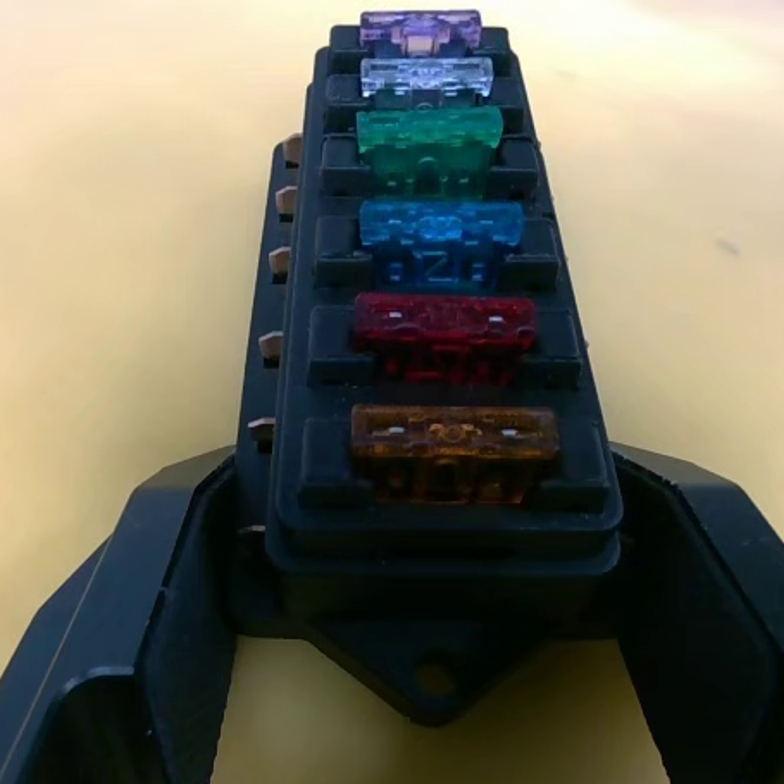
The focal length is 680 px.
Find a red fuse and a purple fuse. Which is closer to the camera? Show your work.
Red fuse: at (460, 340), depth ≈ 7.5 cm
Purple fuse: at (417, 33), depth ≈ 11.7 cm
Depths: 7.5 < 11.7
Closer to the camera: red fuse
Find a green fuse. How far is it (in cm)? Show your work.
Pixel: (417, 150)
Endpoints: (360, 152), (493, 152)
Apparent size = 493 - 360 = 133 px
True size ≈ 1.9 cm
Distance from the camera = focal length × true size / apparent size = 680 × 1.9 / 133 = 9.7 cm
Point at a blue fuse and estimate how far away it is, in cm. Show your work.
Pixel: (429, 245)
Endpoints: (362, 244), (513, 247)
Apparent size = √((513 - 362)² + (247 - 244)²) = 151 px
True size ≈ 2.0 cm
Distance from the camera = focal length × true size / apparent size = 680 × 2.0 / 151 = 9.0 cm
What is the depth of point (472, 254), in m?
0.089
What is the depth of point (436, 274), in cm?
9.0
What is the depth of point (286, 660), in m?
0.080
